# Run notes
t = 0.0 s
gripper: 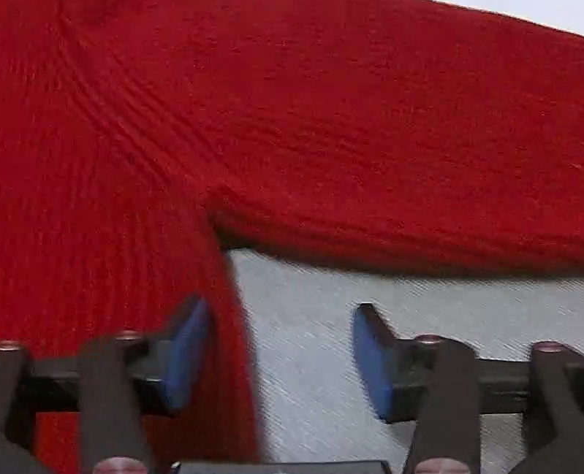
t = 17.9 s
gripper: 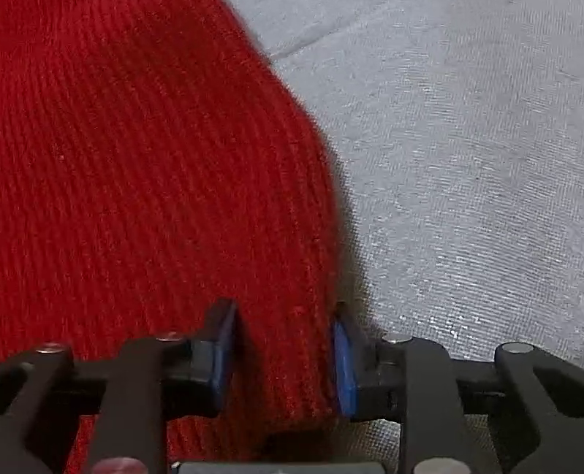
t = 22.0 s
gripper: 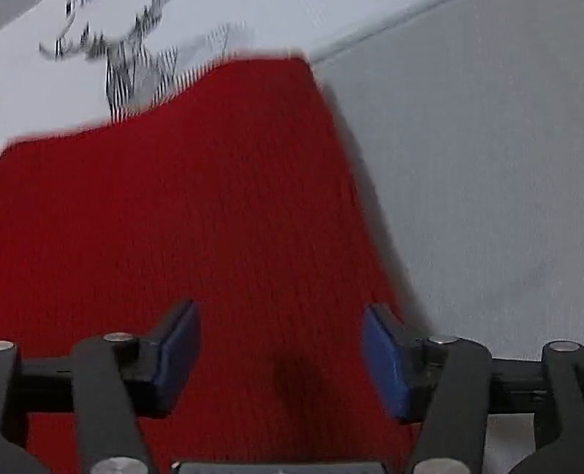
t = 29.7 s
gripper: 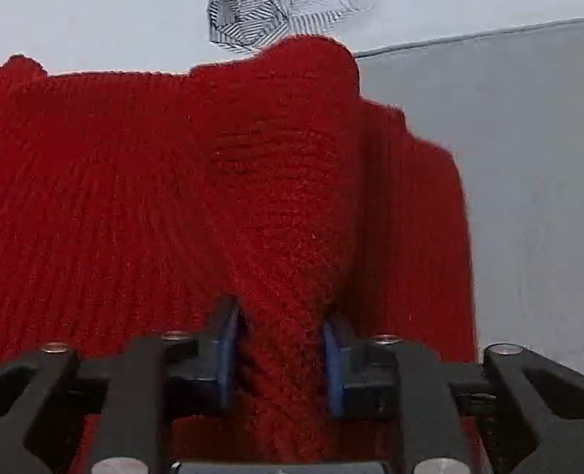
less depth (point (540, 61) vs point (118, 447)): point (118, 447)
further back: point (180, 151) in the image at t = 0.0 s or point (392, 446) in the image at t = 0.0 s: point (180, 151) in the image at t = 0.0 s
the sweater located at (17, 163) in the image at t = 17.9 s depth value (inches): 7.5
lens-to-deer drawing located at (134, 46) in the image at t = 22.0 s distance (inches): 17.1
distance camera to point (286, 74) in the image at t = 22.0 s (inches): 12.3
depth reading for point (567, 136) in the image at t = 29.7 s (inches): 10.6
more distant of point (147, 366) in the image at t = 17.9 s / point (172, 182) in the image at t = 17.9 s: point (172, 182) in the image at t = 17.9 s
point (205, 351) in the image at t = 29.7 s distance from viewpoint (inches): 4.1
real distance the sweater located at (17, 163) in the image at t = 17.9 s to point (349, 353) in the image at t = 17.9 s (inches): 6.0
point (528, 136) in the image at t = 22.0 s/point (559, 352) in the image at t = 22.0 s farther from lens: point (528, 136) in the image at t = 22.0 s
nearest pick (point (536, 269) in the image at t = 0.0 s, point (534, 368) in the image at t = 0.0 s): point (534, 368) in the image at t = 0.0 s
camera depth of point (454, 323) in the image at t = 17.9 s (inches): 6.6
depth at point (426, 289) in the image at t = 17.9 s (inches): 6.8
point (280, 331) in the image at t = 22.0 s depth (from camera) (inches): 9.7
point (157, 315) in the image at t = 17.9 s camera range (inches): 6.1
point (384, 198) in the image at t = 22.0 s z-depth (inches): 11.4
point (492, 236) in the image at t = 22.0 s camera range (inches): 10.1
